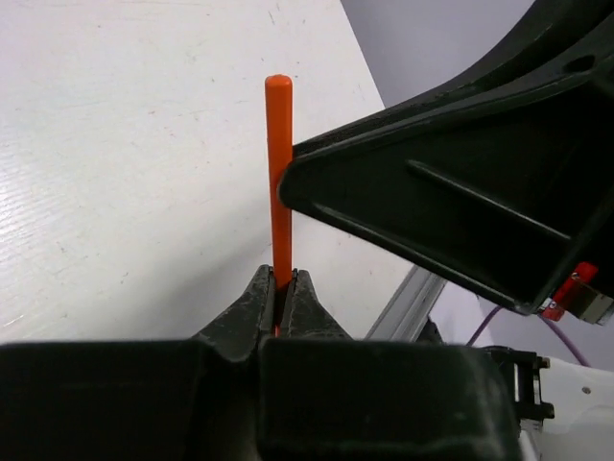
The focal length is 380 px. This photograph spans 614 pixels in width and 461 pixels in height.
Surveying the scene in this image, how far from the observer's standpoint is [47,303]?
215mm

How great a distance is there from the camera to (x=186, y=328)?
0.275 m

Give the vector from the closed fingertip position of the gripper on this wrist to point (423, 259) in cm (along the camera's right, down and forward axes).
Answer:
(4.1, -0.9, -4.0)

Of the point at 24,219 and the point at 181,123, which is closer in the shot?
the point at 24,219

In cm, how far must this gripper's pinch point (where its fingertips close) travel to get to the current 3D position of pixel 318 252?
25.4

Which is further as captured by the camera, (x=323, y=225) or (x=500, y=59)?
(x=323, y=225)

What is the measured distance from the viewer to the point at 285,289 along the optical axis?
0.121 metres

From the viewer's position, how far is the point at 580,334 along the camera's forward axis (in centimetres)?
62.7

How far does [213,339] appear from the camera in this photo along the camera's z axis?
79 mm

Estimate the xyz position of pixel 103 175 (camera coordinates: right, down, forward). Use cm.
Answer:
(-13.3, -4.0, 25.3)

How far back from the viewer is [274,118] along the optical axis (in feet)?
0.311

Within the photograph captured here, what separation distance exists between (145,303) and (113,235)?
51 mm

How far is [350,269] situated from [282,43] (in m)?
0.270

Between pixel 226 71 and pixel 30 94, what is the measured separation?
0.569ft

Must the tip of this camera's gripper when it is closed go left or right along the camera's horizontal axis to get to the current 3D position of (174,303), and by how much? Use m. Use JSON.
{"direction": "left", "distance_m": 0.085}

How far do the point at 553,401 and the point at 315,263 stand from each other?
0.865 ft

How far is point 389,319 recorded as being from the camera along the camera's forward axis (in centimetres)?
47.2

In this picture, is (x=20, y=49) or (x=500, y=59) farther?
(x=20, y=49)

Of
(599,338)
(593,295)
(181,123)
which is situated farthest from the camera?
(599,338)

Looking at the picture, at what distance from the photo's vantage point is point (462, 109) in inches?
3.80

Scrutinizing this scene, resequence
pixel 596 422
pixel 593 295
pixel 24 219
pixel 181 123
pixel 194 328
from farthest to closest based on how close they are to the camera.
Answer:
pixel 596 422 → pixel 181 123 → pixel 194 328 → pixel 24 219 → pixel 593 295

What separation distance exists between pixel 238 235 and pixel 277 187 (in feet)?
0.756

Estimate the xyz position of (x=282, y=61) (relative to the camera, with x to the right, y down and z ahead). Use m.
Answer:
(-0.019, -0.193, 0.421)

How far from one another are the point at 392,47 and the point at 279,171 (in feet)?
1.928

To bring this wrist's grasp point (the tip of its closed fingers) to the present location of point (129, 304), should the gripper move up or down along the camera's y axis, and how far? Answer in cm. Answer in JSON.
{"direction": "down", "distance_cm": 3.0}

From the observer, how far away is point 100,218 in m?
0.245

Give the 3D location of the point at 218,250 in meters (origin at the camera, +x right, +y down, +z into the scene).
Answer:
(-0.067, 0.013, 0.309)
